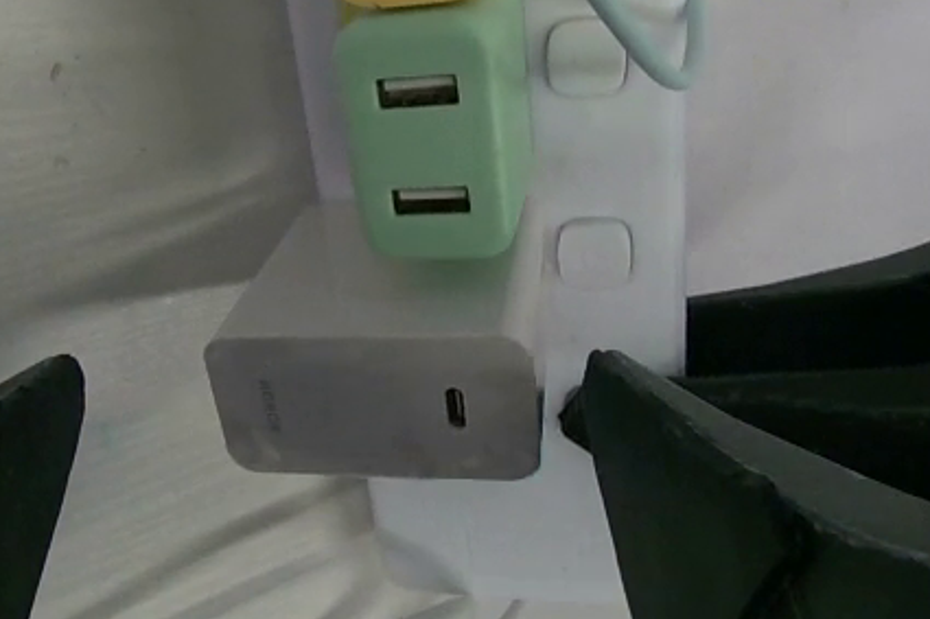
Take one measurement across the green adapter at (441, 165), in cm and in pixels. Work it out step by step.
Actual span ~ 3.9 cm
Edges: (426, 9), (450, 258)
Span in pixels = sqrt((450 - 426)**2 + (258 - 9)**2) = 250 px
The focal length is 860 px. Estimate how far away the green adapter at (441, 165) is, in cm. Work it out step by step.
Distance from the camera = focal length * actual span / span in pixels = 860 * 3.9 / 250 = 13.4 cm
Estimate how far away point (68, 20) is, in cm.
16.7
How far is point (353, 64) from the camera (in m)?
0.127
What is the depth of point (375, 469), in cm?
14.1
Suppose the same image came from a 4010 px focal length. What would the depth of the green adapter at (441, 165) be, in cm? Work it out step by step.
Distance from the camera = focal length * actual span / span in pixels = 4010 * 3.9 / 250 = 62.6 cm
